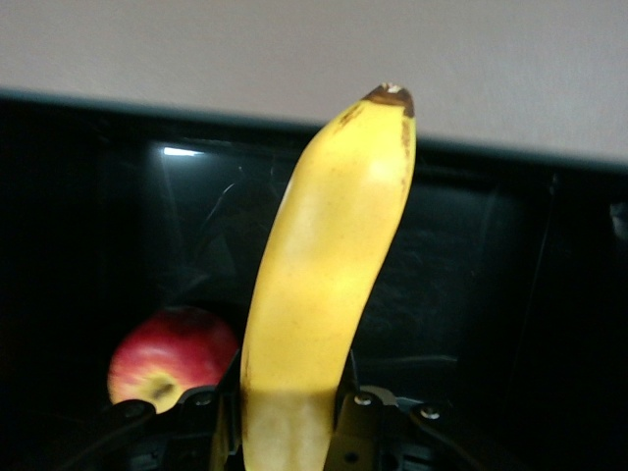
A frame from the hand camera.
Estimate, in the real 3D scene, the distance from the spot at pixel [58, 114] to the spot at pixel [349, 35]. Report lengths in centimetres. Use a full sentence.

distance from the spot at pixel [58, 114] to the spot at pixel [349, 35] is roughly 16.7 cm

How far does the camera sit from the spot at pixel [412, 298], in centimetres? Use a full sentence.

The z-distance from the camera to the spot at pixel [412, 298] is 26.3 cm.

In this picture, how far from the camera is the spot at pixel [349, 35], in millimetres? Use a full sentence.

Relative to the camera, the spot at pixel [349, 35] sits at a depth of 232 mm.

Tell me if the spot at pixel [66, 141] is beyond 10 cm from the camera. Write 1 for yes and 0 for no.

1

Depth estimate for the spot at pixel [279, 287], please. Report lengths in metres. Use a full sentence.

The camera is separated from the spot at pixel [279, 287] by 0.108 m.

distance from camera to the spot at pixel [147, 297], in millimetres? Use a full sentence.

Along the camera's viewing axis, the spot at pixel [147, 297] is 267 mm out.

